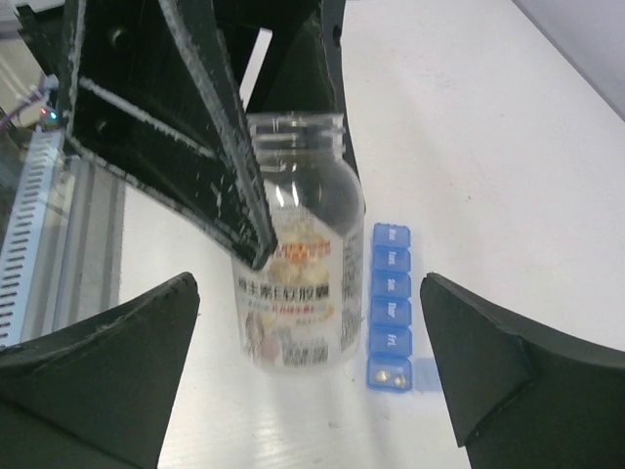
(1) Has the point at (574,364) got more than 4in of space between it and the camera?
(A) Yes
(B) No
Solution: B
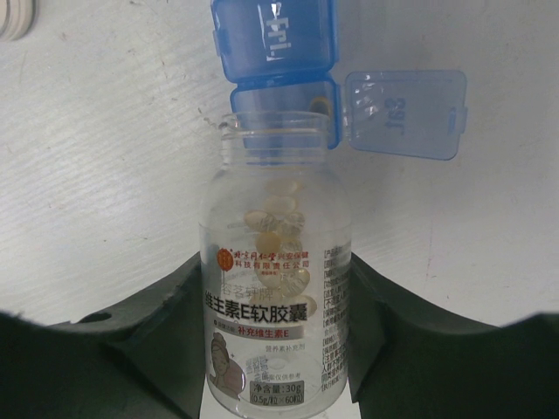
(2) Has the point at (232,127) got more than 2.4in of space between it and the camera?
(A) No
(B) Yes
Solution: B
